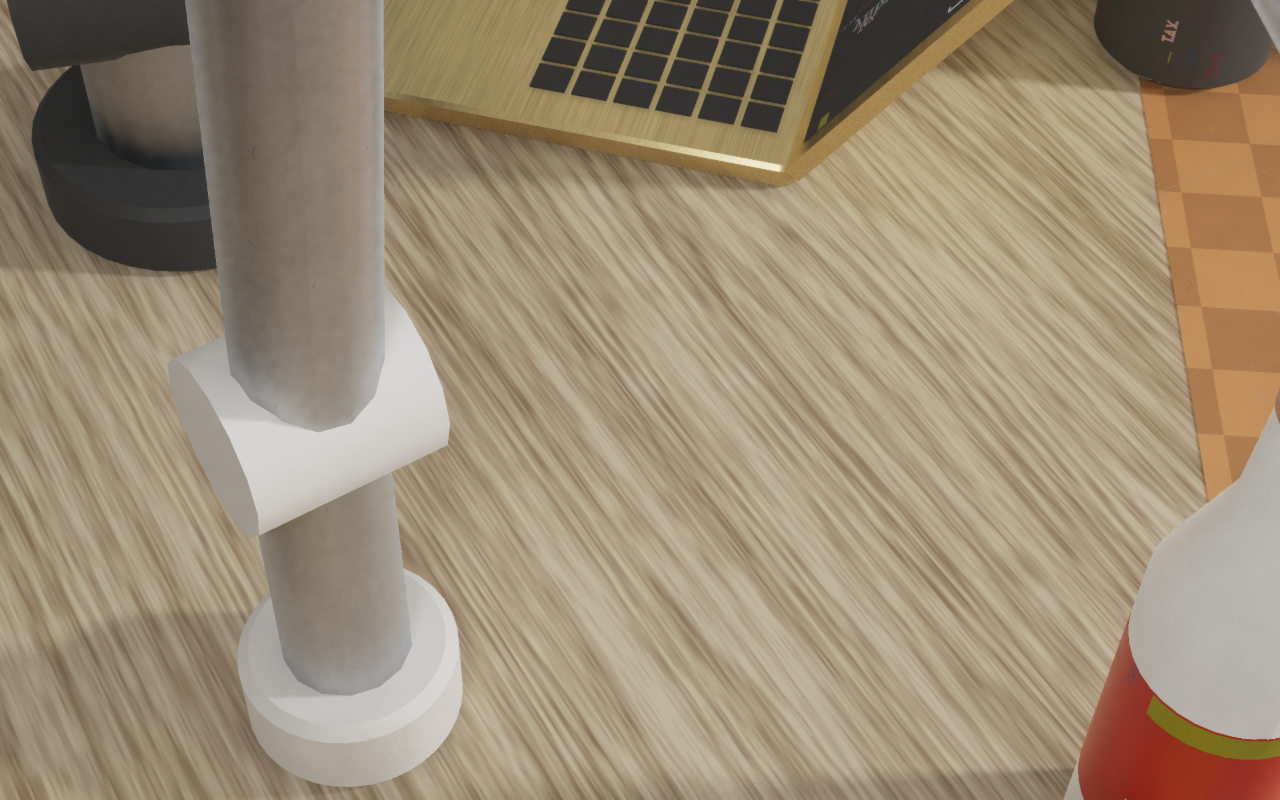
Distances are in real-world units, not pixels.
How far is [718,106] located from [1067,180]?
6.06 inches

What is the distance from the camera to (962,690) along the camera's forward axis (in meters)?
0.68

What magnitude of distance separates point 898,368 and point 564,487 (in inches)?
5.66

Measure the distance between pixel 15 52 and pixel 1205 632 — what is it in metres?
0.61

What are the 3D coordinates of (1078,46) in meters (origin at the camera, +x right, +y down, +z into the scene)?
(0.203, -0.163, 0.909)

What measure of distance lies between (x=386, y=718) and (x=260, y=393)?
150mm

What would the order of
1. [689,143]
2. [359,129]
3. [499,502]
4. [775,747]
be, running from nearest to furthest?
[359,129]
[775,747]
[499,502]
[689,143]

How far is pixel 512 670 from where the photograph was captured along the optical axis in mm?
677

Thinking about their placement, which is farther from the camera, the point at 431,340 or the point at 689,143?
the point at 689,143

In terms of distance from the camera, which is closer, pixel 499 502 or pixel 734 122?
pixel 499 502

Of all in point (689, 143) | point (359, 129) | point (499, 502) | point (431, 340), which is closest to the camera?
point (359, 129)

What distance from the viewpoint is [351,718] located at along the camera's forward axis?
2.043 ft

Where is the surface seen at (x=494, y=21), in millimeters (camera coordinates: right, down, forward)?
(-66, -172, 893)

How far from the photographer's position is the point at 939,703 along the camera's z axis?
0.67 m

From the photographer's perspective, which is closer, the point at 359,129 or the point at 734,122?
the point at 359,129

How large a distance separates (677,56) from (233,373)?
0.41 meters

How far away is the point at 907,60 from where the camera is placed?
2.553ft

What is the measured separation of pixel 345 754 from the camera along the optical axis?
0.63 meters

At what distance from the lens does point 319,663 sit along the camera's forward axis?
2.019ft

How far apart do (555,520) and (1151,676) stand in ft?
0.82

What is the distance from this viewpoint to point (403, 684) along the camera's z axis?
632 mm

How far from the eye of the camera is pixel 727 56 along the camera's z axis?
34.57 inches

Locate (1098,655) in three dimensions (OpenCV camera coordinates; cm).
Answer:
(16.0, 8.9, 68.6)
